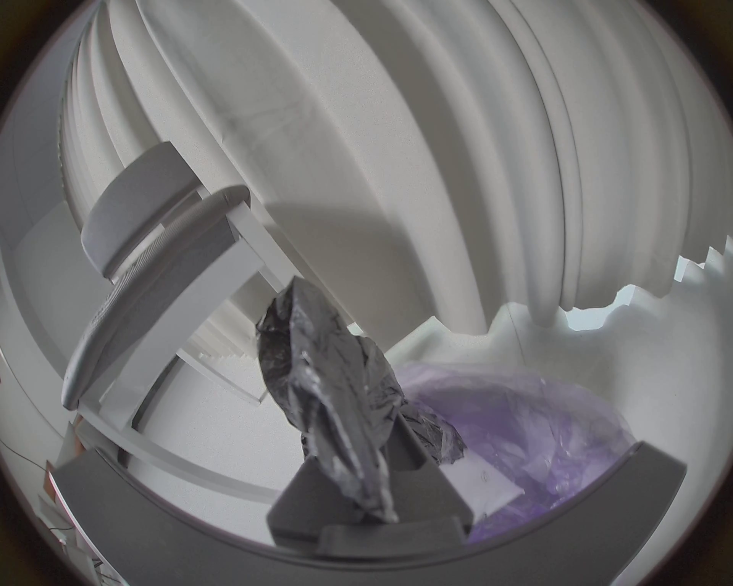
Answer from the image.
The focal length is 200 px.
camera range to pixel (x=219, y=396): 29 inches
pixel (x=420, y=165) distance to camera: 8 inches
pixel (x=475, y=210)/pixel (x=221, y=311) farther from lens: Pixel (x=221, y=311)
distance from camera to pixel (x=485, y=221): 11 inches
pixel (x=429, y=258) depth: 12 inches
